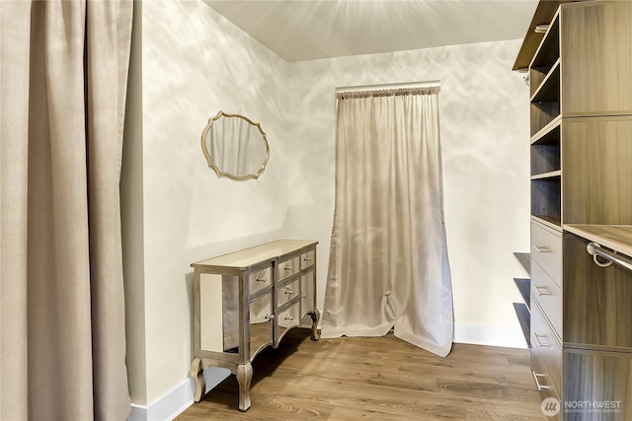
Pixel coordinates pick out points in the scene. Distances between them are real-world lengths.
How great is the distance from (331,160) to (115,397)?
2.57 m

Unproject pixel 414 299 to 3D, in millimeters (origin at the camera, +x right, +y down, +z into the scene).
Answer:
(830, 751, 3629)

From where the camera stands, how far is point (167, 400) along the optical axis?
2381 mm

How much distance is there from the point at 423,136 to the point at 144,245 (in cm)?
238

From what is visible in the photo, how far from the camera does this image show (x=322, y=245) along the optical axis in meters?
3.97

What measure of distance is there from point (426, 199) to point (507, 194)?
63cm

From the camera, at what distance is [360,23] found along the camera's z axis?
3.07m

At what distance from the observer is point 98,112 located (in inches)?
77.8

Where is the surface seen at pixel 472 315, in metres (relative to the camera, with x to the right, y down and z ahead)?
(1.30, 0.88, 3.57)

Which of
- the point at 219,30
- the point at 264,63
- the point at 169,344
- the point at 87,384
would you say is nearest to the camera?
the point at 87,384

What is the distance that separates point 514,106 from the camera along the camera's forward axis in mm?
3406

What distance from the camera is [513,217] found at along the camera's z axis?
3.44 metres

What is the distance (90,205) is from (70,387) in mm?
809

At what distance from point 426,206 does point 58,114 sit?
2699mm

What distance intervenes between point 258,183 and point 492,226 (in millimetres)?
1927

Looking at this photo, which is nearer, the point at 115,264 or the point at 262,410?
the point at 115,264

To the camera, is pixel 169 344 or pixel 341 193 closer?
pixel 169 344

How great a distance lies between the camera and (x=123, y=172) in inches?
89.3

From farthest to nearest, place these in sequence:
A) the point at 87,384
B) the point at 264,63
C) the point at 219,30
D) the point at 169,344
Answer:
the point at 264,63 > the point at 219,30 > the point at 169,344 > the point at 87,384

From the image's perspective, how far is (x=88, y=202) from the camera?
6.63 ft

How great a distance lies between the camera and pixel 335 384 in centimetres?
283

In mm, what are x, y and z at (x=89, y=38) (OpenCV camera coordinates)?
(-1034, -784, 1960)

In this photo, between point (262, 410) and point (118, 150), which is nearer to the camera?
point (118, 150)
